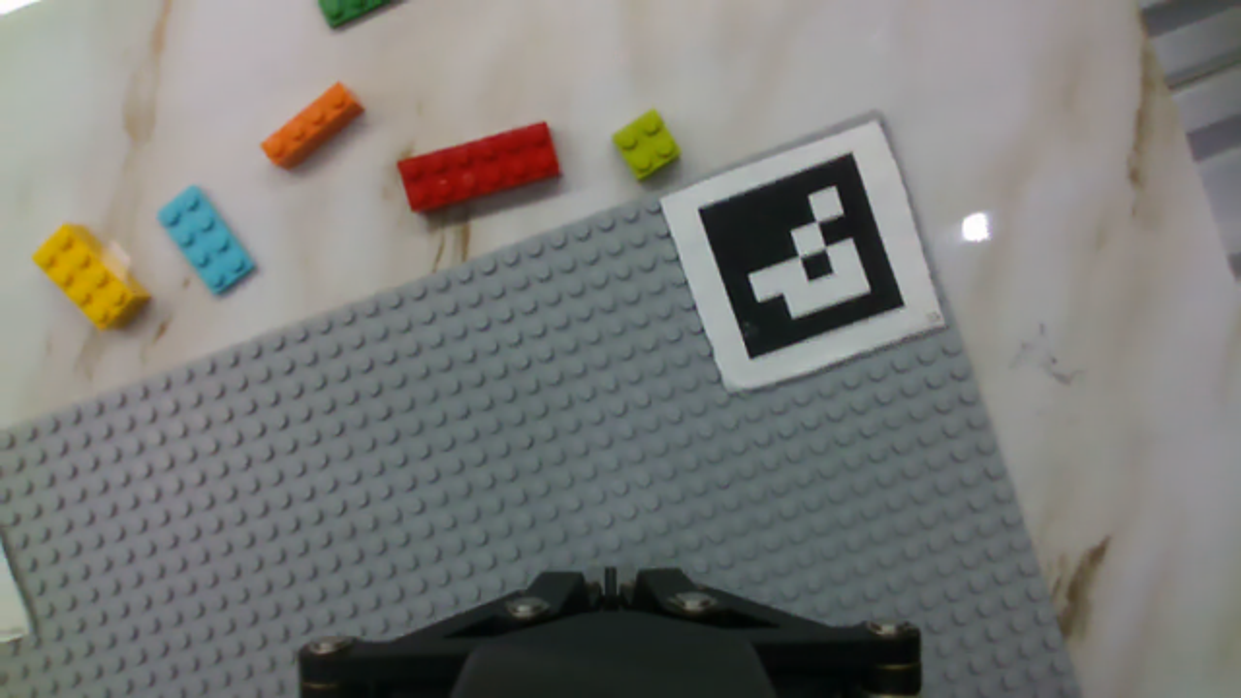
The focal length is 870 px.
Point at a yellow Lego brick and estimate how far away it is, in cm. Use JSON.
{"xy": [105, 291], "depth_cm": 27.2}
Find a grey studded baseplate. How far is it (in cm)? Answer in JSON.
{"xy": [485, 433], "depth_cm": 27.1}
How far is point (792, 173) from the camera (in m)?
0.260
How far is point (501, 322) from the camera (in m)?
0.269
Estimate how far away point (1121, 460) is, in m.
0.258
